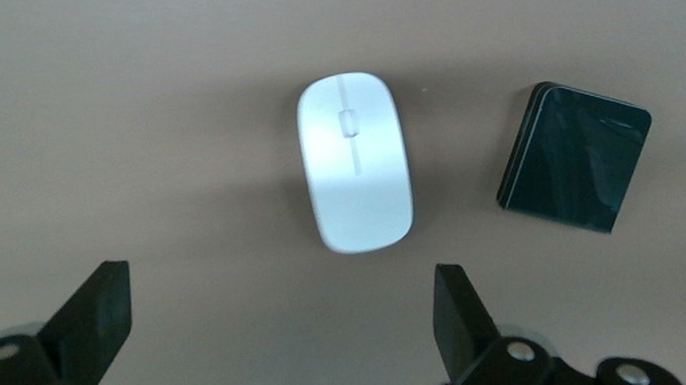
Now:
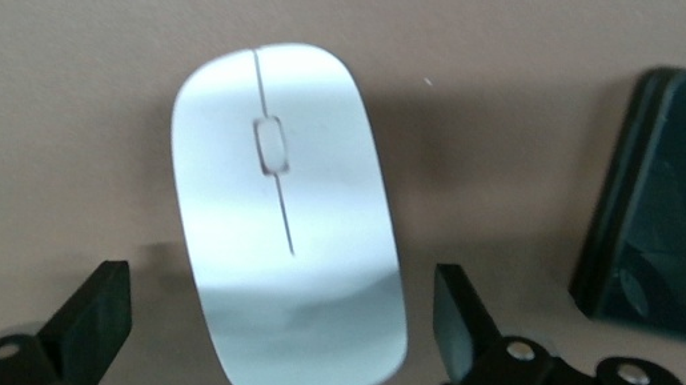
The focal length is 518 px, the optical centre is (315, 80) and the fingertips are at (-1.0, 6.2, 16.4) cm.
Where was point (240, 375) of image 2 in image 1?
[330, 226]
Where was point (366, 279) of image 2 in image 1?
[394, 182]
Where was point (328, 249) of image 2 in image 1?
[375, 169]
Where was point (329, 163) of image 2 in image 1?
[377, 131]
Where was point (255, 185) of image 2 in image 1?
[340, 142]
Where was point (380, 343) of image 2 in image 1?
[401, 210]
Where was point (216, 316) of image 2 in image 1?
[322, 195]
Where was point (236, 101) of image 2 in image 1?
[331, 102]
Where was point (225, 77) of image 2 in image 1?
[325, 90]
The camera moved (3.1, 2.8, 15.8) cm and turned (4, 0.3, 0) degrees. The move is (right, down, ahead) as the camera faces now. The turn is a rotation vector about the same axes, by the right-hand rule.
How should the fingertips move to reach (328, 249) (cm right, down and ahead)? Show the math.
Same point in image 1: (375, 169)
Lens distortion: small
With the camera's turn undone = (375, 169) rotated by (-4, -0.3, 0) degrees = (373, 207)
Shift in x = 373 - 328 = 45 px
Pixels from centre = 373 - 315 = 58 px
Depth = (focal length * move right - pixels from centre * move ahead) / shift = (518 * 3.1 - 58 * 15.8) / 45 = (1605.8 - 916.4) / 45 = 689.4 / 45 = 15.3 cm
Right of the camera = (x - centre x) * depth / focal length = (328 - 315) * 15.3 / 518 = 0.4 cm
Down from the camera = (y - centre y) * depth / focal length = (249 - 80) * 15.3 / 518 = 5.0 cm
Offset = (right, down, depth) - fingertips = (0.4, 5.0, 15.3) - (-1.0, 6.2, 16.4) = (1.4, -1.2, -1.1) cm
Would closing now pinch that exact spot? maybe
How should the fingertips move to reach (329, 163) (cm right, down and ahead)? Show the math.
Same point in image 1: (377, 131)
Lens distortion: small
With the camera's turn undone = (377, 131) rotated by (-4, -0.3, 0) degrees = (375, 168)
Shift in x = 375 - 329 = 46 px
Pixels from centre = 375 - 315 = 60 px
Depth = (focal length * move right - pixels from centre * move ahead) / shift = (518 * 3.1 - 60 * 15.8) / 46 = (1605.8 - 948) / 46 = 657.8 / 46 = 14.3 cm
Right of the camera = (x - centre x) * depth / focal length = (329 - 315) * 14.3 / 518 = 0.4 cm
Down from the camera = (y - centre y) * depth / focal length = (163 - 80) * 14.3 / 518 = 2.3 cm
Offset = (right, down, depth) - fingertips = (0.4, 2.3, 14.3) - (-1.0, 6.2, 16.4) = (1.4, -3.9, -2.1) cm
Would closing now pinch that exact spot? no
